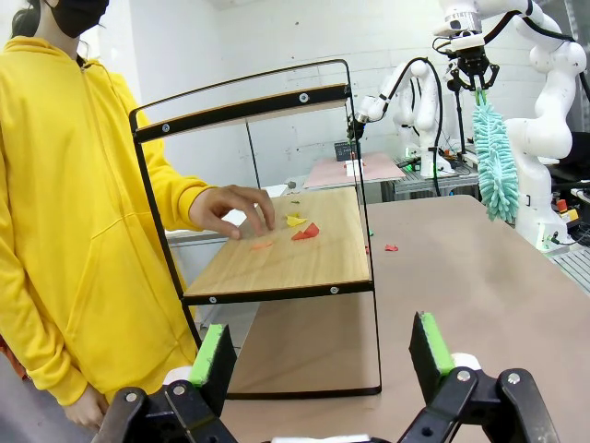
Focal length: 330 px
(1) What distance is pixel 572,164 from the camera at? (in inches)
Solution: about 83.9 in
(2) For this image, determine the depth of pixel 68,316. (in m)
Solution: about 0.415 m
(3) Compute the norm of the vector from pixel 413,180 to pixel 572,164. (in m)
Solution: about 1.675 m
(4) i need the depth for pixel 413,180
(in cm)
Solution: about 201.3 cm
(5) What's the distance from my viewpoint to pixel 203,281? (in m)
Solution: about 0.366 m
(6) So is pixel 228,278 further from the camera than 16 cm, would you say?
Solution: yep
